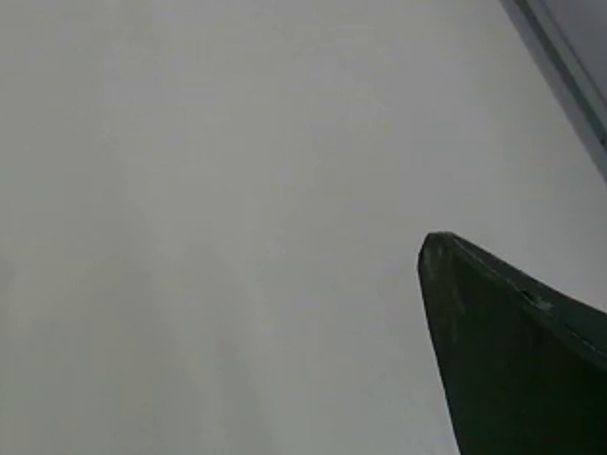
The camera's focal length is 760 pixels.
Seen from the camera, pixel (370, 257) lies at a depth of 482 mm.
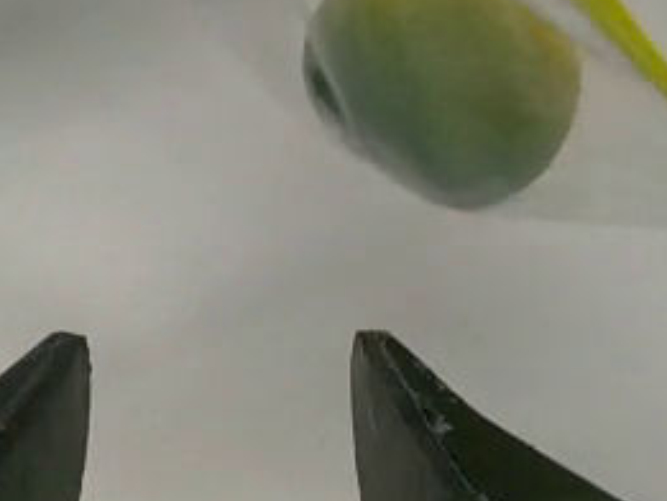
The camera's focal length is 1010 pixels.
Seen from the camera, pixel (635, 379) lies at a depth of 454 mm.
